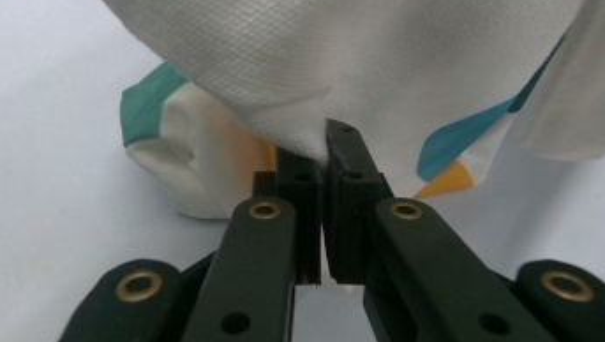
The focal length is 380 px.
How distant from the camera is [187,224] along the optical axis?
0.607ft

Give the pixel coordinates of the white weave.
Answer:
[328,48]

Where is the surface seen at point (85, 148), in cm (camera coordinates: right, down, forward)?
(-12.0, -1.2, 20.6)

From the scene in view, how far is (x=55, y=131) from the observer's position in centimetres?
21.1

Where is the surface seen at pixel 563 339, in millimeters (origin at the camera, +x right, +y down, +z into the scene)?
(36, 23, 55)

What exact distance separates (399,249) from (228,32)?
51 millimetres

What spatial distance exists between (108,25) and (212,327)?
0.280 meters

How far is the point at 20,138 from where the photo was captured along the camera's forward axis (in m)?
0.208

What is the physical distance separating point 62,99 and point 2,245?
95 mm

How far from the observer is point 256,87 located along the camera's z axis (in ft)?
0.272

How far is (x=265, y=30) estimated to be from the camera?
74mm

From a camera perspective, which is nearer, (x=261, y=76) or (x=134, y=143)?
(x=261, y=76)

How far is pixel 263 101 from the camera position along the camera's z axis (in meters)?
0.087

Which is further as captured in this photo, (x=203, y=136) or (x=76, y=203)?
(x=76, y=203)

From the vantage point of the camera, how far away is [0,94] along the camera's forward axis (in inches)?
8.87

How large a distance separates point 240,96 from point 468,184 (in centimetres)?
15.8

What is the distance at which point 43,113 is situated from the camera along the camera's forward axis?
0.715 ft

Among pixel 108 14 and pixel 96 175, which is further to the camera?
pixel 108 14
